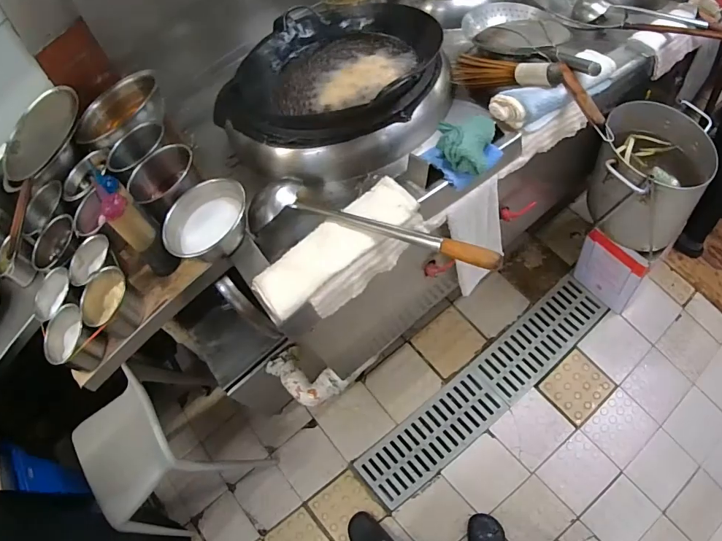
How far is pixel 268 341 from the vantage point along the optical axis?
1.16 metres

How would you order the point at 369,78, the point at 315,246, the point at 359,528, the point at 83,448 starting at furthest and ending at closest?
the point at 359,528, the point at 83,448, the point at 369,78, the point at 315,246

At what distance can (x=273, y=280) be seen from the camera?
0.73 metres

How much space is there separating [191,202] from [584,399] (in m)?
1.29

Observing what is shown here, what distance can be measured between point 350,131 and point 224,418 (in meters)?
1.17

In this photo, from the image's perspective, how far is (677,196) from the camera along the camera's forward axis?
95.0 centimetres

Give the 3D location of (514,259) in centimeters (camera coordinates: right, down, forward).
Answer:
(55.8, -4.5, 157.9)

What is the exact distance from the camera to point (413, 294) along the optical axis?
1.42 meters

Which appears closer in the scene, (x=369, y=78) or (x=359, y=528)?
(x=369, y=78)

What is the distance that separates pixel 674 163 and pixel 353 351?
40.30 inches

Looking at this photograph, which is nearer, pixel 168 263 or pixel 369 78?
pixel 168 263

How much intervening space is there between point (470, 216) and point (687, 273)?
3.881 feet

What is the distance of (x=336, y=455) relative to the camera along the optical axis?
55.71 inches

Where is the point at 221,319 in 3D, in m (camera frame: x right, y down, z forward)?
(-0.386, 0.128, 1.196)

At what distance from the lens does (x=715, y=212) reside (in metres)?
1.39

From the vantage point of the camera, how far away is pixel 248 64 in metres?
0.97

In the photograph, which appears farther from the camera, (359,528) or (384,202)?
(359,528)

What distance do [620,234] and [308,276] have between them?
3.081 feet

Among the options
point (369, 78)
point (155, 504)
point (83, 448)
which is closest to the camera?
point (369, 78)

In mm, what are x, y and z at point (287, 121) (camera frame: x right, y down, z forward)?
(-151, -292, 846)

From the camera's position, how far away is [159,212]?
814 millimetres

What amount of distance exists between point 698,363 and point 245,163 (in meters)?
1.61

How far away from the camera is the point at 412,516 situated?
1271 mm
